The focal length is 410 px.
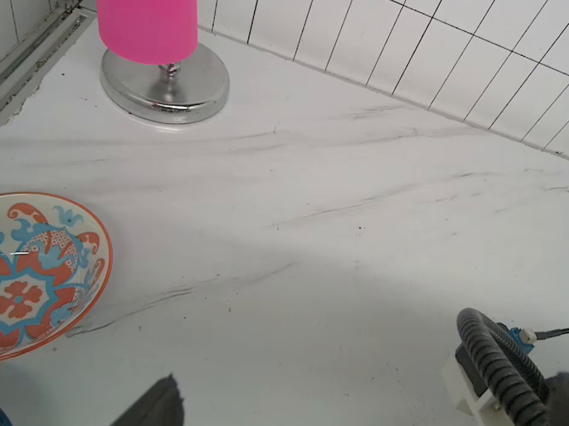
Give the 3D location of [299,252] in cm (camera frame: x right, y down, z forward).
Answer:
(2.0, 3.8, 44.5)

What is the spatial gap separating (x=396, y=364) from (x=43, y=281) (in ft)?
1.02

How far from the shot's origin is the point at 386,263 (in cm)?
46.5

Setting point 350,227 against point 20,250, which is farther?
point 350,227

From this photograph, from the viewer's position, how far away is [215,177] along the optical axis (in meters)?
0.47

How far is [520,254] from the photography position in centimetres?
53.6

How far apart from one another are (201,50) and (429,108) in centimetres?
38.8

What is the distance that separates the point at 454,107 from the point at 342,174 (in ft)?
0.98

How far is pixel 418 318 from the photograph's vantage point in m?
0.44

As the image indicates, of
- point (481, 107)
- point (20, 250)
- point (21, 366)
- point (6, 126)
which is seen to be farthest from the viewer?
point (481, 107)

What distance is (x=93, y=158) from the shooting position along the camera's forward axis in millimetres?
443

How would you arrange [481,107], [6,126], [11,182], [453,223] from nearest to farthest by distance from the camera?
[11,182] < [6,126] < [453,223] < [481,107]

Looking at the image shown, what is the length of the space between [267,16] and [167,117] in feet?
0.76

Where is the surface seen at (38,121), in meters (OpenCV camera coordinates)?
(-0.243, -0.090, 0.449)

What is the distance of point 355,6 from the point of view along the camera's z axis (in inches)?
22.39

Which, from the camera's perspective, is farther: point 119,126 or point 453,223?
point 453,223

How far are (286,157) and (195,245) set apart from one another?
0.16 metres

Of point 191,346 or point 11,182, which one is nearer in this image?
point 191,346

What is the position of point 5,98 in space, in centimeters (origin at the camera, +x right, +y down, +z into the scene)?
(-29.0, -11.7, 47.5)

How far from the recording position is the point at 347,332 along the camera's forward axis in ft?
1.34

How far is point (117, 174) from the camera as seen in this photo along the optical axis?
0.44 metres

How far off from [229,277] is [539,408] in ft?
1.03

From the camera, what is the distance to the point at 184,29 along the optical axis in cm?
36.1
